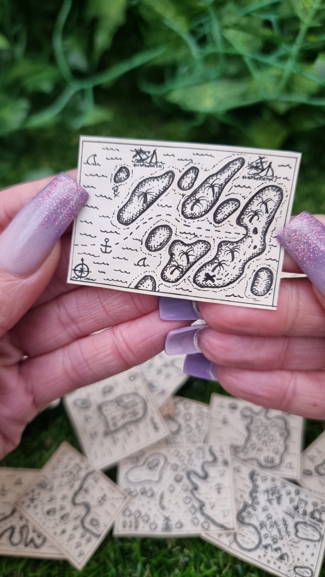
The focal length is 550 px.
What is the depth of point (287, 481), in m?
0.208
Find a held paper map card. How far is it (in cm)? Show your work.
Location: (183, 219)
Edge pixels: (79, 212), (284, 224)
Size in the image = sqrt((284 - 79)**2 + (224 - 212)**2) = 205 px
Physical size ~ 6.4 cm
Depth = focal length * physical size / size in the image = 550 * 6.4 / 205 = 17.2 cm
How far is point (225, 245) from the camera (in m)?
0.171
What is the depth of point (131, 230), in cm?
17.3
